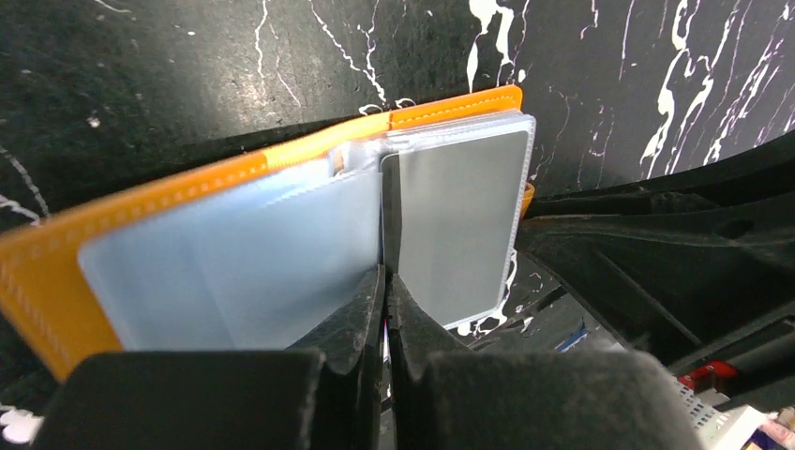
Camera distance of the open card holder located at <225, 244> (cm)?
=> approx. 10.8cm
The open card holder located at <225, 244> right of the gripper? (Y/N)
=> N
